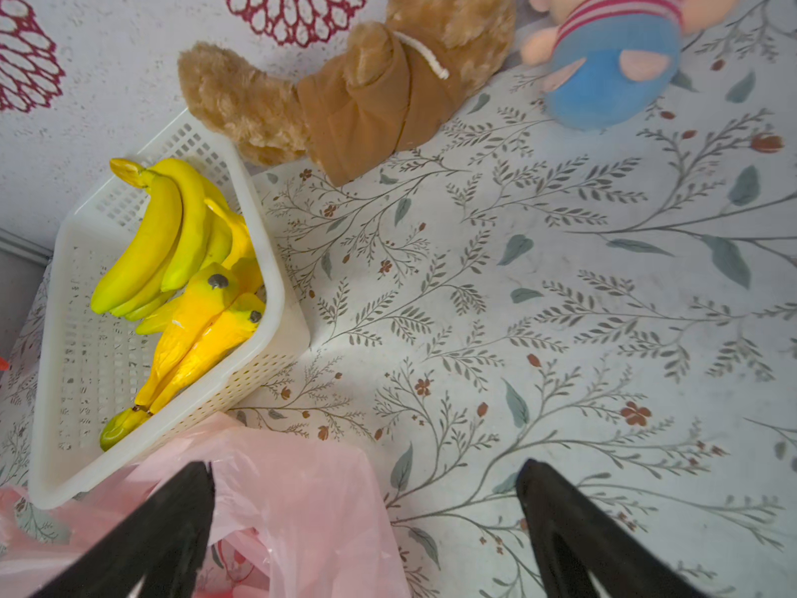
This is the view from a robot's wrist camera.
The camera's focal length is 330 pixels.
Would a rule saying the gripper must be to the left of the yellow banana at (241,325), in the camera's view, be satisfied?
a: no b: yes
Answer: a
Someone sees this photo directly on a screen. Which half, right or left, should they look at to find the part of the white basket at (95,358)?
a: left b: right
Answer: a
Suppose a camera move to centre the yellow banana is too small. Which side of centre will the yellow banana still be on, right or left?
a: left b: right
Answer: a
